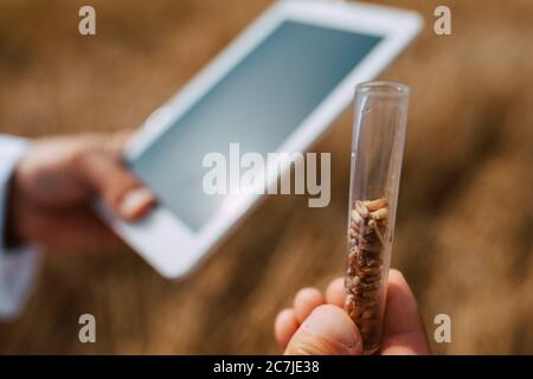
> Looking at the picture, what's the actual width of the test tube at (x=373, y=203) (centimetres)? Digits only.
1.4
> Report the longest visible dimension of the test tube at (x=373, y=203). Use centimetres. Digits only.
8.2
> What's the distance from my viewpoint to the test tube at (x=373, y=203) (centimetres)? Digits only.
33.4
